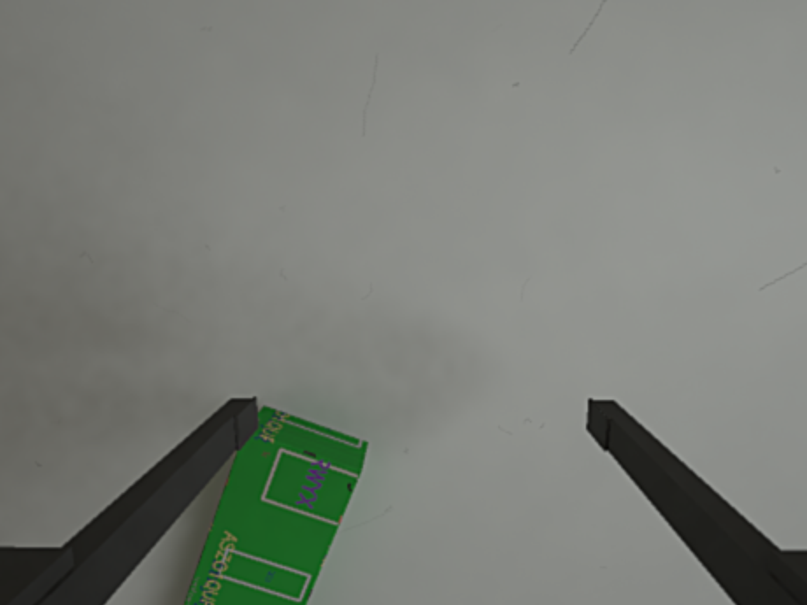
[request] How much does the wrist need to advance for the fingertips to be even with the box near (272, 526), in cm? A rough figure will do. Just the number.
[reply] 3
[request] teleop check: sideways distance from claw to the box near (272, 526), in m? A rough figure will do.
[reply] left by 0.06
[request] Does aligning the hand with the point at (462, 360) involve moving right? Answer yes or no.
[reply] yes
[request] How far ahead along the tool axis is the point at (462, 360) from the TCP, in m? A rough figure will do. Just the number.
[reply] 0.05
